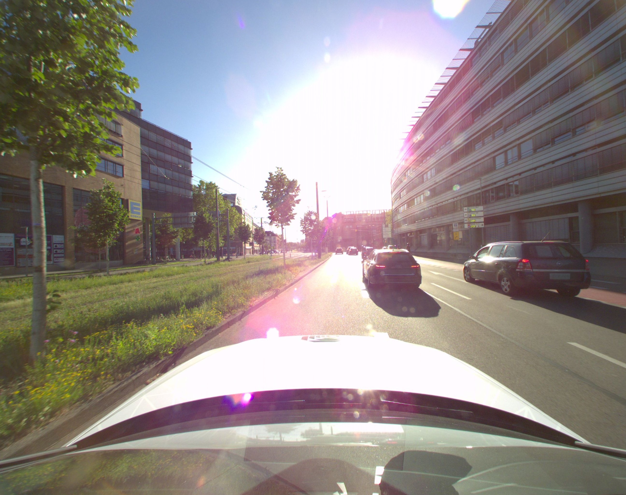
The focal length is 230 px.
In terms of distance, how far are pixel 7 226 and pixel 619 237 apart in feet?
177

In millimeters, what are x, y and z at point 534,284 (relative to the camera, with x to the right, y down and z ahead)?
(5791, 1008, 6235)

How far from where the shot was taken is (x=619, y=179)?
583 inches

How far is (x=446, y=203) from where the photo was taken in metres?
34.4

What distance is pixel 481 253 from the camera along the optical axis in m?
8.97

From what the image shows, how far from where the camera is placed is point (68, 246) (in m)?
29.3

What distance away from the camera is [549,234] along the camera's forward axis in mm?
20554

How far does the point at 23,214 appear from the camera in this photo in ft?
84.4

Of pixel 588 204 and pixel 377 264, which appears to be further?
pixel 588 204

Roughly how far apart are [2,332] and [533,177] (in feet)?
103

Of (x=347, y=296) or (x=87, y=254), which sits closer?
(x=347, y=296)

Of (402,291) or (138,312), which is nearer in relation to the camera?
(138,312)

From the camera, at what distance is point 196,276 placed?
16.3m

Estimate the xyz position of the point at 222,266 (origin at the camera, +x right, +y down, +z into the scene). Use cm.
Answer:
(-989, 210, 2440)

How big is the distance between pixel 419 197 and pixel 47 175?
47115mm

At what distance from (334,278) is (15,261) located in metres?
35.7

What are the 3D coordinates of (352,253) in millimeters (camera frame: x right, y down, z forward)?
(6997, 1458, 46105)

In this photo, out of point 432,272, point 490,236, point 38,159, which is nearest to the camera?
point 38,159

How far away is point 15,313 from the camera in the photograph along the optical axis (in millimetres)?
7238

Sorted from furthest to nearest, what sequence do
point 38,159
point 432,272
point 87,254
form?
point 87,254
point 432,272
point 38,159

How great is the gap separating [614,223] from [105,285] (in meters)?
32.7

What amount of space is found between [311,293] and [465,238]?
31.8 metres

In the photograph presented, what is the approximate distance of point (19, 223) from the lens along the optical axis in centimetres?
2547
